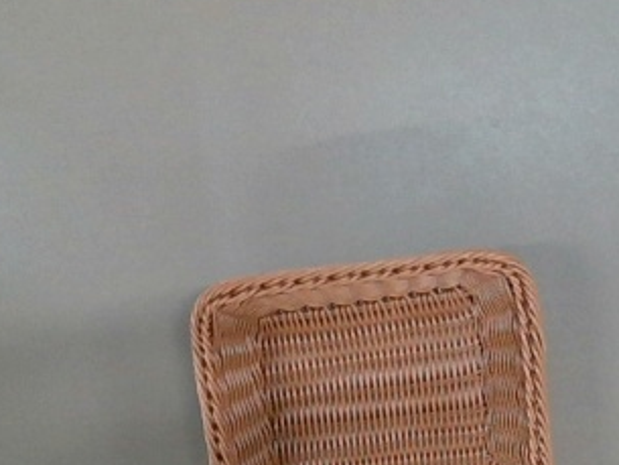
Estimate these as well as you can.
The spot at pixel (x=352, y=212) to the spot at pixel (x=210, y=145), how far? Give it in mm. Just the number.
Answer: 118
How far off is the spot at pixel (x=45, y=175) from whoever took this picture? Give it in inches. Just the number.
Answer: 24.5
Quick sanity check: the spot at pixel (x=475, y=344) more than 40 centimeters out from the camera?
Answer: yes
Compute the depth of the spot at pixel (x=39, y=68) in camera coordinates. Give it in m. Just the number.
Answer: 0.618
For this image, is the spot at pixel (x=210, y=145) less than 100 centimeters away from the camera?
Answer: yes
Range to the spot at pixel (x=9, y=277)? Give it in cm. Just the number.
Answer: 63.1
